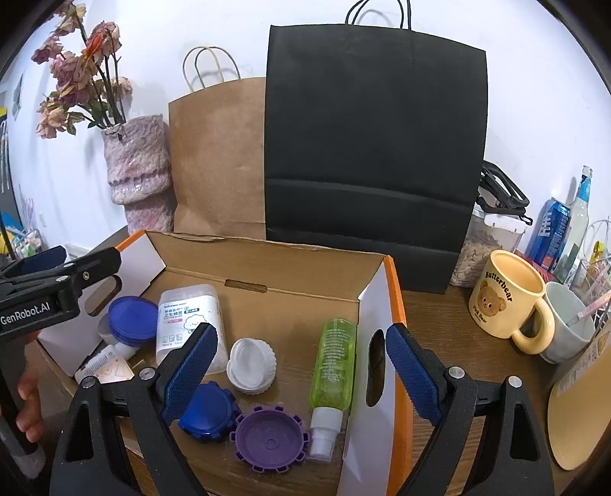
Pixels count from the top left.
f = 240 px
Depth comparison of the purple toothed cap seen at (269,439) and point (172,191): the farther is point (172,191).
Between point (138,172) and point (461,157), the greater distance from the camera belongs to point (138,172).
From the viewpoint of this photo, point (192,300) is 201 millimetres away.
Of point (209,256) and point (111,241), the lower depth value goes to point (209,256).
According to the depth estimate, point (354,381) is 171 millimetres from the camera.
